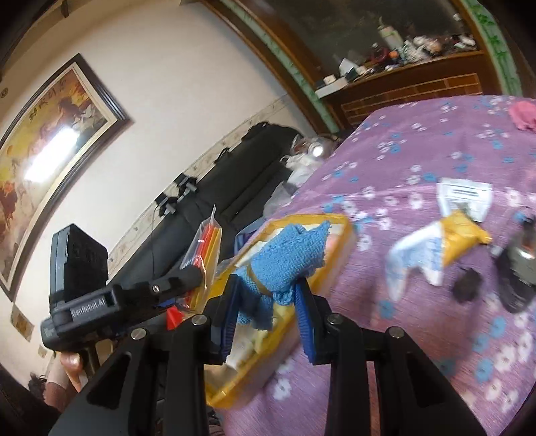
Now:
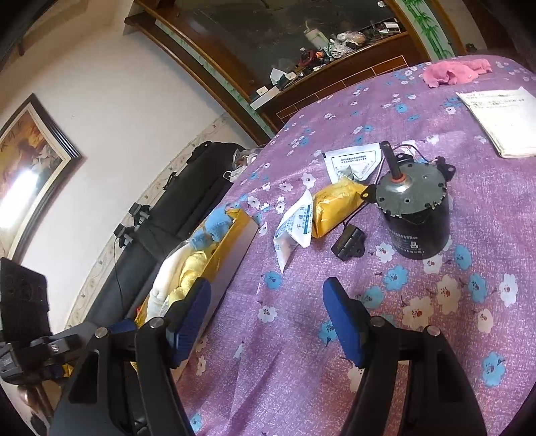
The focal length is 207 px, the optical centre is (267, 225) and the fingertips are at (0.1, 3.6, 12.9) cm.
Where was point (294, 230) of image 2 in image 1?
[426, 264]
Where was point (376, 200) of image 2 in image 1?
[507, 257]
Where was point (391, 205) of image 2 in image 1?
[522, 270]
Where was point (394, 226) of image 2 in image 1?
[513, 284]
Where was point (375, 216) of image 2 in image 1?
[486, 262]
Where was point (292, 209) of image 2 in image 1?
[417, 237]
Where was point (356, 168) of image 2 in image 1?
[472, 206]
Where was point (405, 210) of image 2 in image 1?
[529, 276]
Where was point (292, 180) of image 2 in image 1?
[400, 195]
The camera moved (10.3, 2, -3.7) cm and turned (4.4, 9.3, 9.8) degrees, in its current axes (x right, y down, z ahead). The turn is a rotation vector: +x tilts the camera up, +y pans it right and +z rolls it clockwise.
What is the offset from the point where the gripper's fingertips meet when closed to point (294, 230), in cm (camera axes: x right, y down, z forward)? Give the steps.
Match in image 1: (426, 264)
Lens distortion: too large to triangulate
Depth ≈ 21.0 cm
Right of the camera = (x − centre x) × depth ÷ focal length = (294 − 267) × 21.0 ÷ 207 = 2.7 cm
Down from the camera = (y − centre y) × depth ÷ focal length = (230 − 225) × 21.0 ÷ 207 = 0.5 cm
Offset = (right, down, depth) − fingertips = (2.7, 0.5, 21.0) − (0.1, 3.6, 12.9) = (2.6, -3.1, 8.1) cm
Would closing now pinch that exact spot? no
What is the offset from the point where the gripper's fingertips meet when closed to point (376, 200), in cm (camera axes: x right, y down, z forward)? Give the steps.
Match in image 1: (507, 257)
Lens distortion: too large to triangulate
Depth ≈ 13.5 cm
Right of the camera ≈ 8.0 cm
Down from the camera ≈ -1.9 cm
Offset = (right, down, depth) − fingertips = (8.0, -1.9, 13.5) − (0.1, 3.6, 12.9) = (7.9, -5.5, 0.6) cm
Would closing now pinch that exact spot? no
